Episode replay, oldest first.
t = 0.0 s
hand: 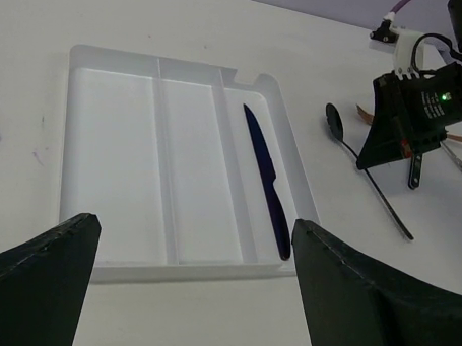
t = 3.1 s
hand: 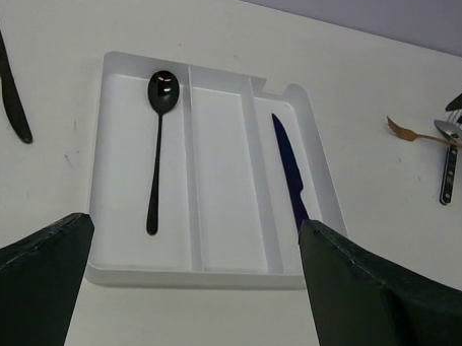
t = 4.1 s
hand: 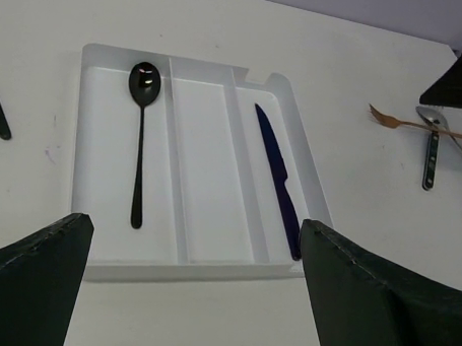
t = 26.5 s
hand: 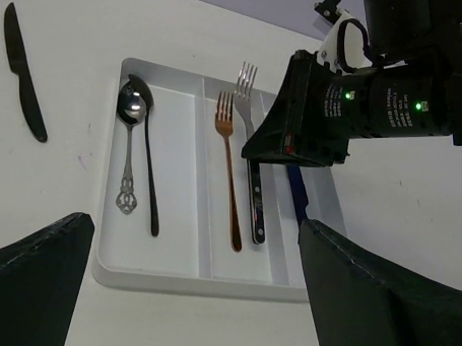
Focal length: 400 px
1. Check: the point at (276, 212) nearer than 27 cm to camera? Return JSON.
{"answer": false}
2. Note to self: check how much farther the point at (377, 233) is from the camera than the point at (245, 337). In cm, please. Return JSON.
{"answer_cm": 14.6}
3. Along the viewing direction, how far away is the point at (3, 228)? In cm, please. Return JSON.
{"answer_cm": 33.2}
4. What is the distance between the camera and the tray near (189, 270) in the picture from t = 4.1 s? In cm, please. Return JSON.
{"answer_cm": 36.4}
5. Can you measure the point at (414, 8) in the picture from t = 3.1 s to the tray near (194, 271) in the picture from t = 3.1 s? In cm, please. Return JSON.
{"answer_cm": 62.6}
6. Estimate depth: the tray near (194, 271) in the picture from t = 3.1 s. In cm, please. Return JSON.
{"answer_cm": 37.5}
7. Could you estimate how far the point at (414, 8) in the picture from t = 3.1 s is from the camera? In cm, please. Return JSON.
{"answer_cm": 72.0}
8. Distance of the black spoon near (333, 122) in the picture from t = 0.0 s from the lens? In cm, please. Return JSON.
{"answer_cm": 56.2}
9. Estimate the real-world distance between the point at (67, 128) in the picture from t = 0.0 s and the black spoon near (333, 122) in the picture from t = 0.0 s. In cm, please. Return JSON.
{"answer_cm": 34.9}
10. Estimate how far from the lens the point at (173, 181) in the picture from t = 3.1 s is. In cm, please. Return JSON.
{"answer_cm": 42.5}
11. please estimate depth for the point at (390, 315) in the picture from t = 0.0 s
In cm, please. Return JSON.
{"answer_cm": 7.0}
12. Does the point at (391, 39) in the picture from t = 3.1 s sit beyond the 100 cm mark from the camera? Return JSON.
{"answer": false}
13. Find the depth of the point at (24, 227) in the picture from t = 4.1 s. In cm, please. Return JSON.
{"answer_cm": 34.1}
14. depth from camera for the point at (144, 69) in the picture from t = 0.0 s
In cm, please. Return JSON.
{"answer_cm": 48.4}
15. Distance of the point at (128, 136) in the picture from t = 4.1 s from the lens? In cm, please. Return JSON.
{"answer_cm": 43.2}
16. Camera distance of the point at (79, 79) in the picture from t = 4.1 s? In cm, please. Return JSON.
{"answer_cm": 41.1}
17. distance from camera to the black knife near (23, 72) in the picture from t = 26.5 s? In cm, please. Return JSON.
{"answer_cm": 42.8}
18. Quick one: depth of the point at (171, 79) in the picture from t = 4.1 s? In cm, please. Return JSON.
{"answer_cm": 48.9}
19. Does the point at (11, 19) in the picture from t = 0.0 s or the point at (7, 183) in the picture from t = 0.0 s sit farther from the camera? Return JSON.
{"answer": "point at (11, 19) in the picture from t = 0.0 s"}
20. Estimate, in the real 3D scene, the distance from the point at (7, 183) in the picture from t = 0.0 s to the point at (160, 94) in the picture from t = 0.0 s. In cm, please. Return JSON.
{"answer_cm": 20.3}
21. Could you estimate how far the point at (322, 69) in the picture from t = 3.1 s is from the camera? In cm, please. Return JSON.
{"answer_cm": 63.4}
